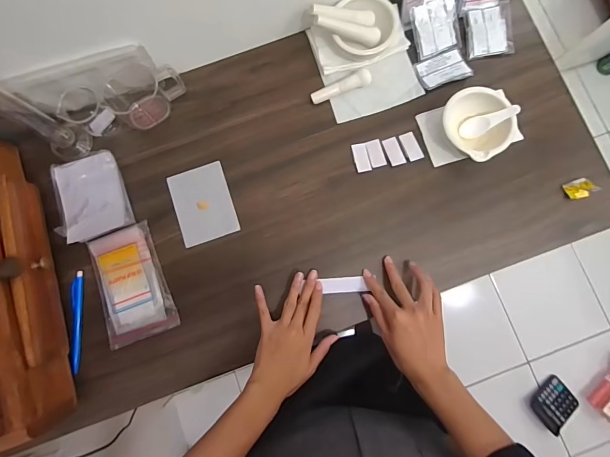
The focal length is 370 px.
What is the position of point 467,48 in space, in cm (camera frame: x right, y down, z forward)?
(25.3, -28.3, 56.7)

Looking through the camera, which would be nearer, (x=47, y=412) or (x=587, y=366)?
(x=47, y=412)

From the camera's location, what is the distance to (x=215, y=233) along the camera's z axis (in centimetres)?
54.4

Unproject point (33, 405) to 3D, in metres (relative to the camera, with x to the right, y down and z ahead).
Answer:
(-0.309, 0.200, 0.422)

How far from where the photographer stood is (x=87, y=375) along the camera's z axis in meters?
0.51

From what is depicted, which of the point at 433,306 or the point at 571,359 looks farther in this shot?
the point at 571,359

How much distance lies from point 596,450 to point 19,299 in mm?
1641

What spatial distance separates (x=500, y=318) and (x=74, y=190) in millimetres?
1350

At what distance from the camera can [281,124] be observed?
55.6cm

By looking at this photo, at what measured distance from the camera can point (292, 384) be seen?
18.51 inches

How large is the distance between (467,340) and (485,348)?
61 mm

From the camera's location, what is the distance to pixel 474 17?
0.56 m

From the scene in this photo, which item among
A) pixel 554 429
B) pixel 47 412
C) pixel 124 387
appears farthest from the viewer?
pixel 554 429

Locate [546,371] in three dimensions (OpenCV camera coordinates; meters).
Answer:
(0.801, 0.468, 1.288)

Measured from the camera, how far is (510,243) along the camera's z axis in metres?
0.55

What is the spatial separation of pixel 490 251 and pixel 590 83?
127.3 cm

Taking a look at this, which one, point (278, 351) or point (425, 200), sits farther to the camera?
point (425, 200)

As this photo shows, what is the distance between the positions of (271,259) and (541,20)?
5.146ft

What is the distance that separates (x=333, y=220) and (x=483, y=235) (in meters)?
0.22

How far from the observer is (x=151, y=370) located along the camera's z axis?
20.33 inches

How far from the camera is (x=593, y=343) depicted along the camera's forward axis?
1301 mm

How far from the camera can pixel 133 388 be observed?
513 millimetres

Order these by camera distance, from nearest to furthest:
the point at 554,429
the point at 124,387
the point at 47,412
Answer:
the point at 47,412 < the point at 124,387 < the point at 554,429
